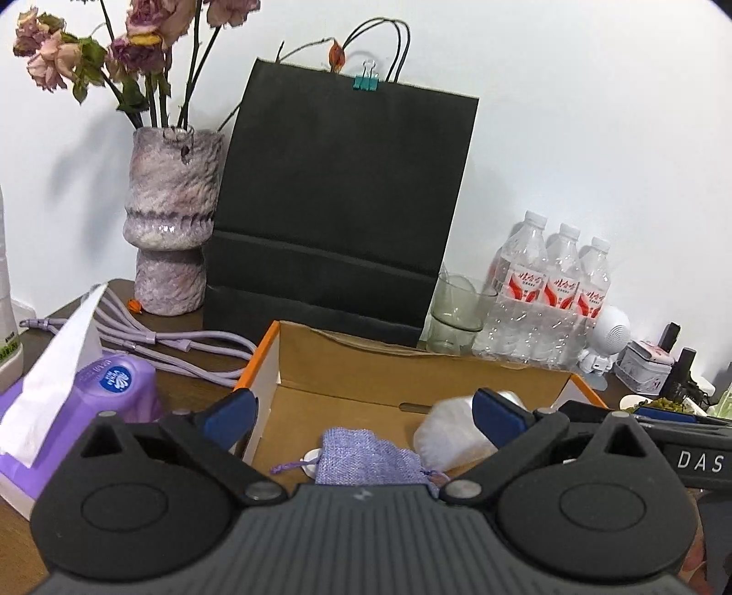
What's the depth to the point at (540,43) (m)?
0.348
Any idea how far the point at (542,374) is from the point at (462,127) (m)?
0.276
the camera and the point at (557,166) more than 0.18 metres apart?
Yes.
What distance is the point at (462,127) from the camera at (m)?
0.308
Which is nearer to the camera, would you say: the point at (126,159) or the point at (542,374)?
point at (542,374)
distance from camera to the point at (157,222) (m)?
0.340
